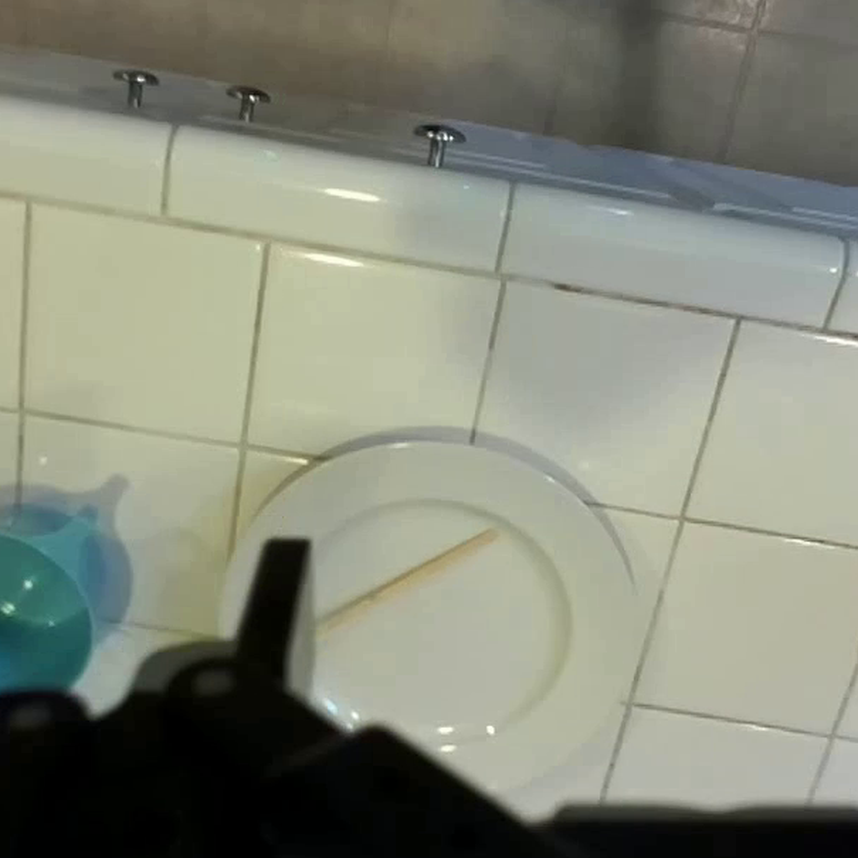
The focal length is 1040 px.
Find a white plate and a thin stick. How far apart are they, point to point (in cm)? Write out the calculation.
White plate: pixel (487, 663), depth ≈ 54.3 cm
Thin stick: pixel (474, 542), depth ≈ 51.9 cm
Difference in the image plane ≈ 6.6 cm
Depth difference = 54.3 - 51.9 = 2.4 cm
Straight-line distance = sqrt(difference in the image plane^2 + depth difference^2) = sqrt(6.6^2 + 2.4^2) = 7.0 cm
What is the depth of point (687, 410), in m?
0.502
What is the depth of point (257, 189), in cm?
47.5
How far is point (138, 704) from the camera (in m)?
0.119
